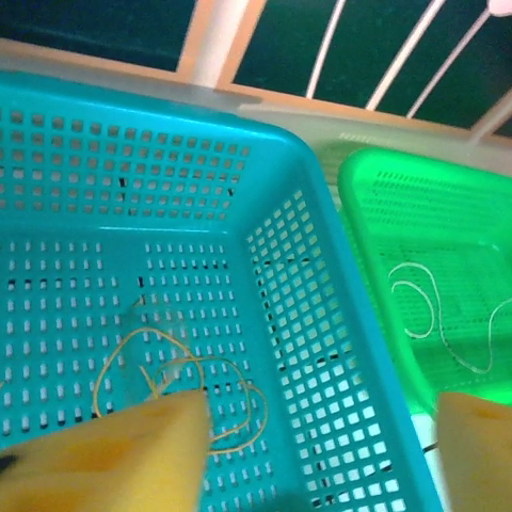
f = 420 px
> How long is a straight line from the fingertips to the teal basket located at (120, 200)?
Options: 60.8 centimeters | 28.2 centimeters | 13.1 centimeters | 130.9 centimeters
28.2 centimeters
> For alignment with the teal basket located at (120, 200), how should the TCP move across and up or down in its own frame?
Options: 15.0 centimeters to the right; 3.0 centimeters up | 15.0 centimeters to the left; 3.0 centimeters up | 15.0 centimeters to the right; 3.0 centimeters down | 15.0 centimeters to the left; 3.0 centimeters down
15.0 centimeters to the left; 3.0 centimeters down
